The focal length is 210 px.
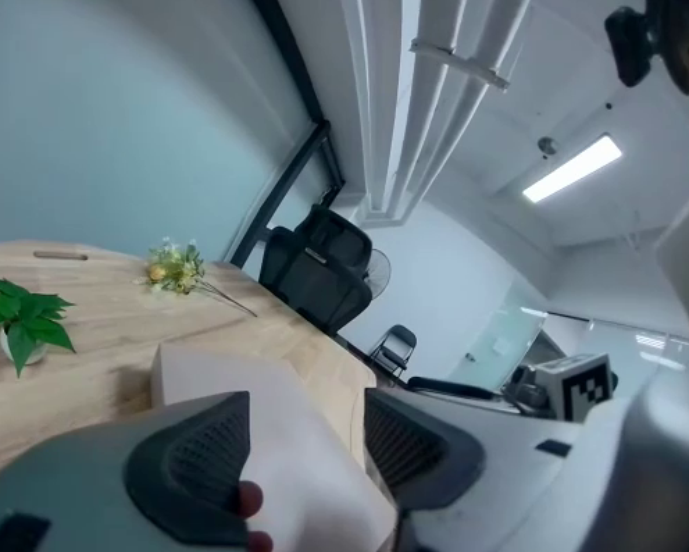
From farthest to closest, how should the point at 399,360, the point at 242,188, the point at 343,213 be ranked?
the point at 399,360 > the point at 343,213 > the point at 242,188

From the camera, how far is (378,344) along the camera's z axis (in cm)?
293.5

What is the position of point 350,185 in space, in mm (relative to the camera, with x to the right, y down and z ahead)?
(84, -962, 2158)

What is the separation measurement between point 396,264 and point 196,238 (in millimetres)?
2548

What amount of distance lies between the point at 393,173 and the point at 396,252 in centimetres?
125.7

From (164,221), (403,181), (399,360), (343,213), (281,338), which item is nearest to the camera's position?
(281,338)

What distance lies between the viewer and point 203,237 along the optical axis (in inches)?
39.19

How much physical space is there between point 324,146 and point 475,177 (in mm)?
2699

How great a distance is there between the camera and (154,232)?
694 millimetres

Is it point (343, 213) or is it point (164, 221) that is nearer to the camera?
point (164, 221)

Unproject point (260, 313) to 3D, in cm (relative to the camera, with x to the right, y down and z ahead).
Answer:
(-26.2, 11.8, 61.1)

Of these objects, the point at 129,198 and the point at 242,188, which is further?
the point at 242,188

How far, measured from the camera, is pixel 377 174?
2051 millimetres

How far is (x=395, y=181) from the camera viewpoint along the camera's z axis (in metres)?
2.04

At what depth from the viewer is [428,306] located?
2898mm

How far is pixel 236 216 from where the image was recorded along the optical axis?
116.5 centimetres

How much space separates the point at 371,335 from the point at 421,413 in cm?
302.6

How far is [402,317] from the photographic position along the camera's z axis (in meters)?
2.93

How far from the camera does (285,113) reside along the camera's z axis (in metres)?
1.00

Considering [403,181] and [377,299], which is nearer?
[403,181]

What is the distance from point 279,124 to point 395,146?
3.098 ft

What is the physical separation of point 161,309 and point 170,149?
689mm

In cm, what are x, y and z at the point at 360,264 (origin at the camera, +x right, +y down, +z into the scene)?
(6.3, -4.3, 81.9)
